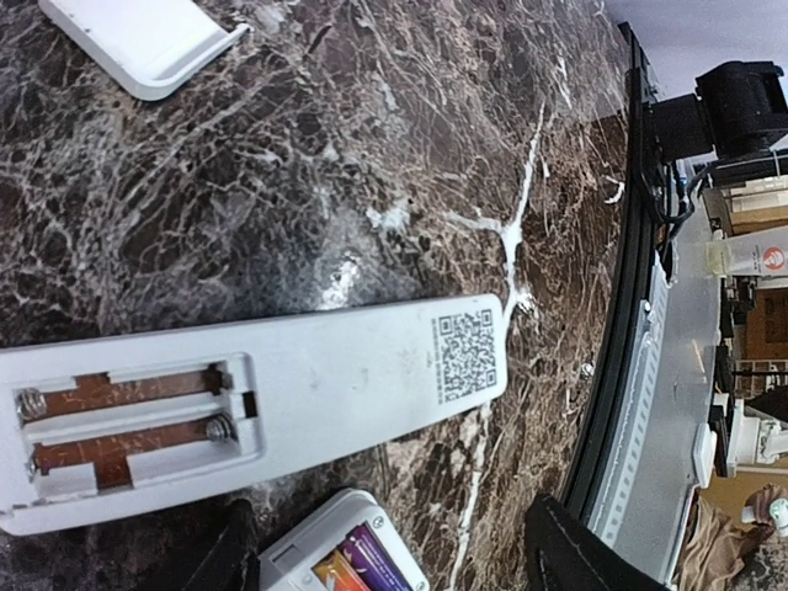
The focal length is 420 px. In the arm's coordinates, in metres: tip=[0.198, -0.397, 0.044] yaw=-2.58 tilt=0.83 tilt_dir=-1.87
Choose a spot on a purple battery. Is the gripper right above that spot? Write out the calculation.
Purple battery: at (362, 550)
Spot straight below the gripper: (326, 486)
Error right in the image: about 0.004 m
Error up in the image: about -0.018 m
Image right, in the arm's axes = (cos(yaw), sin(yaw)) = (cos(-2.58), sin(-2.58)) = (-0.846, -0.533)
Image up, in the arm's axes = (-sin(yaw), cos(yaw)) = (0.533, -0.846)
Move = error right * image right + error up * image up = 0.004 * (-0.846, -0.533) + (-0.018) * (0.533, -0.846) = (-0.013, 0.013) m
Goal = tip + move = (0.198, -0.397) + (-0.013, 0.013) = (0.185, -0.384) m
Length of the move = sqrt((-0.013)^2 + 0.013^2) = 0.018 m
Lined up (within 0.02 m)? 0.018 < 0.02, so yes
